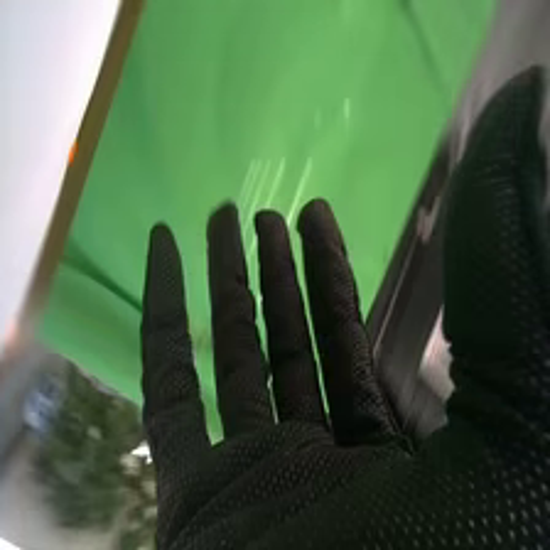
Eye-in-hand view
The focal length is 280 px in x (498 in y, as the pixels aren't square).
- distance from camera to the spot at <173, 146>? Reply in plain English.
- The spot at <173, 146> sits about 3.8 feet away.
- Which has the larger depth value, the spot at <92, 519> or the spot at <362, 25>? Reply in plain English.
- Probably the spot at <92, 519>.
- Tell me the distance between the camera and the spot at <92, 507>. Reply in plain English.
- About 7.9 feet.
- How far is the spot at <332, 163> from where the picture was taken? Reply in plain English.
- 4.2 feet or so.
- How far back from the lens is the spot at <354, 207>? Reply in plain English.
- About 4.4 feet.
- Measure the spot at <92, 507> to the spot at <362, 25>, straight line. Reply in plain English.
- It's about 9.6 feet.
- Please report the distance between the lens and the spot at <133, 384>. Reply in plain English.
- Close to 4.1 feet.
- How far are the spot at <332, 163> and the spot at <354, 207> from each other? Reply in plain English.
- Estimated: 0.6 feet.
